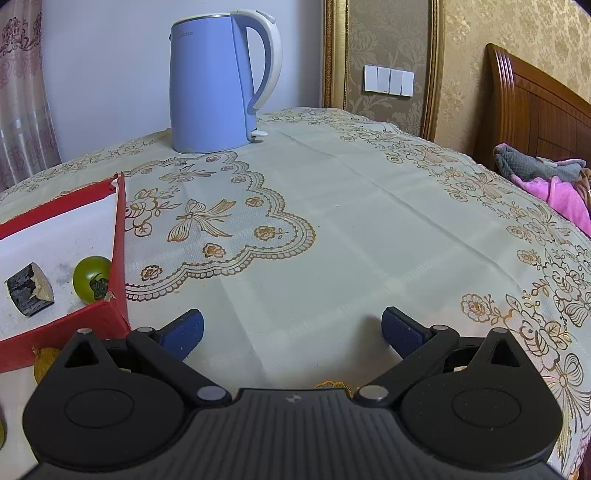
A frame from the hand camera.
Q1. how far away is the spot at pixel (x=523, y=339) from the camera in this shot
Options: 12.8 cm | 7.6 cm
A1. 12.8 cm

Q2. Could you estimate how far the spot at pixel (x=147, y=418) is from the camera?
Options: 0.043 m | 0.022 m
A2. 0.043 m

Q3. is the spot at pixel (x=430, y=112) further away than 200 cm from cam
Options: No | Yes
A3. No

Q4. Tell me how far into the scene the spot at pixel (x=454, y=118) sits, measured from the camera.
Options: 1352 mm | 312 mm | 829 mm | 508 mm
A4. 829 mm

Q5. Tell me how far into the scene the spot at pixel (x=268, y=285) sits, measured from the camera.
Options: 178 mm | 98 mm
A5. 178 mm

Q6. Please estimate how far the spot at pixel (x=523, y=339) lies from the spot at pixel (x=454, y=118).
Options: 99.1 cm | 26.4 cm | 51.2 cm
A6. 99.1 cm

